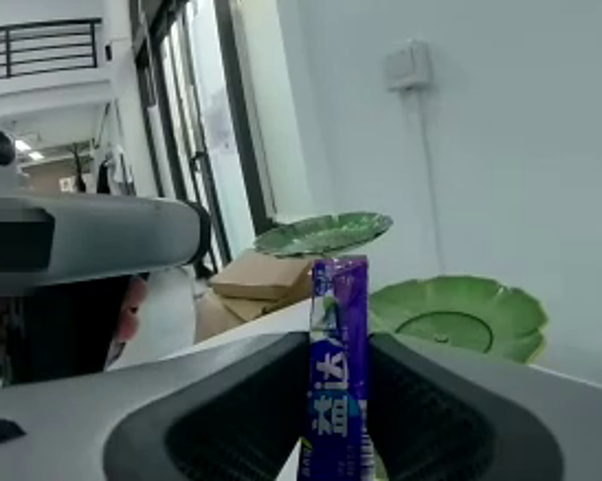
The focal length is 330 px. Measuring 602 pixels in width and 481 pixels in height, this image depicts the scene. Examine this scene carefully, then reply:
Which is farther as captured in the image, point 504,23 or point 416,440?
point 504,23

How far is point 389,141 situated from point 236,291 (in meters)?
0.608

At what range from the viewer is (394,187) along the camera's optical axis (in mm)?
699

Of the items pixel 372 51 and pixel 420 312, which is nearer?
pixel 420 312

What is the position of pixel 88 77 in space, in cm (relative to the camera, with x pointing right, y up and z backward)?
(-311.1, 218.1, -400.4)

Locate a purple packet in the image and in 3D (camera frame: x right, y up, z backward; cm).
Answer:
(337, 374), at (1.1, -4.4, -10.7)

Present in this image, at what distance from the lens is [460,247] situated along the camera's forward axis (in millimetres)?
615

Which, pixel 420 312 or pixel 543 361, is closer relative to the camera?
pixel 420 312

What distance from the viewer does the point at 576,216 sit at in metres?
0.412

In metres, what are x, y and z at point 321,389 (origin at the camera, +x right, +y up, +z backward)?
(0.006, -0.050, -0.108)

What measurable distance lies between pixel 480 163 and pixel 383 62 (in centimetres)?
27.8

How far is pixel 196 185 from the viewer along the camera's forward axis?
2.688 metres

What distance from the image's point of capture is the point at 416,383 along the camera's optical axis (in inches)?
3.35

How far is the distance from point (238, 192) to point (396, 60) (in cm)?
168.9

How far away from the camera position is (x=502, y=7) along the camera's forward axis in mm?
382

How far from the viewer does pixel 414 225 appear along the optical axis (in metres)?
0.688

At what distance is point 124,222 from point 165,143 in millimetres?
3434

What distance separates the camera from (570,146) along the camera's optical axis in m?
0.385
